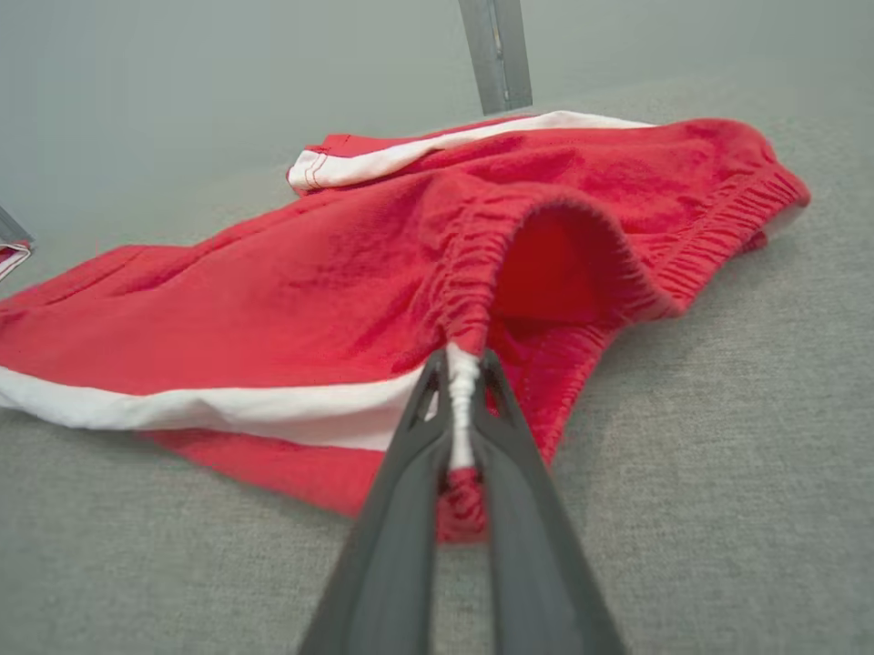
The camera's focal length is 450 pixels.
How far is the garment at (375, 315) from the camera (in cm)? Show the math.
Physical size: about 34.0 cm
Edge pixels: (25, 410), (807, 198)
Apparent size = sqrt((807 - 25)^2 + (410 - 198)^2) = 810 px
Depth = focal length * physical size / apparent size = 450 * 34.0 / 810 = 18.9 cm
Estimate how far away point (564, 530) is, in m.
0.060
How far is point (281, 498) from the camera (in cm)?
16.0
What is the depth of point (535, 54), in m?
0.603
